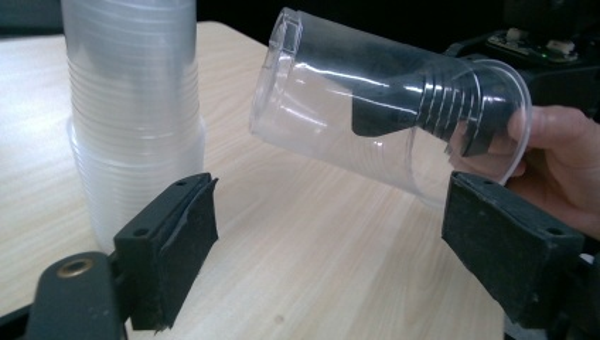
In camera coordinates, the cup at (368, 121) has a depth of 12 cm.
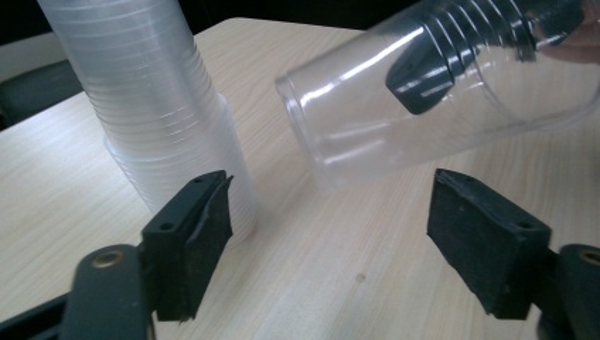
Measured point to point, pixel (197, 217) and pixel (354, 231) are 16 cm apart.
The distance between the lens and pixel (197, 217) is 8 cm.
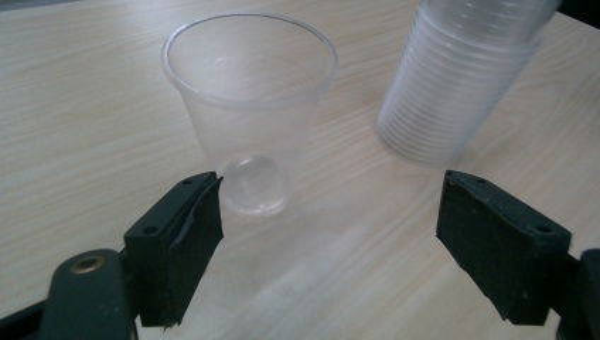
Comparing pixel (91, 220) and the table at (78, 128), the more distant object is the table at (78, 128).
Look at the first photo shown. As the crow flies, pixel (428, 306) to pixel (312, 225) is 12 cm.
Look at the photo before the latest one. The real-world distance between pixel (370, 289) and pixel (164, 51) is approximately 17 cm.
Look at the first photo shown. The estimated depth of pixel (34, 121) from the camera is 28 cm.
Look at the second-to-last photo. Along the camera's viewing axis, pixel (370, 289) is 19 cm out.
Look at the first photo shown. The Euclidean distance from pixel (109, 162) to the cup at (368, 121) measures 13 cm.
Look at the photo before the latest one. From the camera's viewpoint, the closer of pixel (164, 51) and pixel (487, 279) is pixel (487, 279).
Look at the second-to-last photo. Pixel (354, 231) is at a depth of 22 cm.
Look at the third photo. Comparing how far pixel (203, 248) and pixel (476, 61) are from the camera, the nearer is pixel (203, 248).
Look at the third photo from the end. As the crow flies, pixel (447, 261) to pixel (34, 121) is 41 cm.
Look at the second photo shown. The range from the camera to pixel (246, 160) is 29 cm.
